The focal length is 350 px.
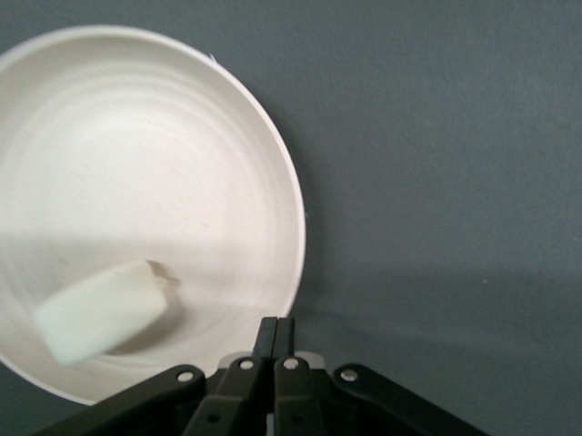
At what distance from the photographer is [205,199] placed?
0.21m

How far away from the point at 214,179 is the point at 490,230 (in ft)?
0.53

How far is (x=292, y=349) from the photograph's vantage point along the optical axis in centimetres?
13.4

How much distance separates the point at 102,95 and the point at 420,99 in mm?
177

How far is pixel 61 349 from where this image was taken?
0.19 meters

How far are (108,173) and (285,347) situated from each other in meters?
0.15

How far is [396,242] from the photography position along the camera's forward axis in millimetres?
204

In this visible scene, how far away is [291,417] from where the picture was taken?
0.284ft

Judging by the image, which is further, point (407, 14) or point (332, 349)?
point (332, 349)

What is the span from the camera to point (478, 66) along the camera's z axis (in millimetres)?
190

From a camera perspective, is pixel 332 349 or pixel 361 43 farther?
pixel 332 349

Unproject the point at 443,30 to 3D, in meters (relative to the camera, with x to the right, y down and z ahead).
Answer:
(0.081, -0.103, 0.189)

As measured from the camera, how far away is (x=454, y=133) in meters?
0.20

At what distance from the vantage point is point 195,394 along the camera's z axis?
0.349 feet

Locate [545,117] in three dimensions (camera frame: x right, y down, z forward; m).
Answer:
(0.138, -0.056, 0.191)

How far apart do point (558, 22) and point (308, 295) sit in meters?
0.20

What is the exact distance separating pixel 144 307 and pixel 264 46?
163 mm

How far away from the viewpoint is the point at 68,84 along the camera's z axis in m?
0.19

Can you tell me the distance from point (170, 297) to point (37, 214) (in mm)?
95

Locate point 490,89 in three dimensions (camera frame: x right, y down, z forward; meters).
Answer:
(0.108, -0.071, 0.191)
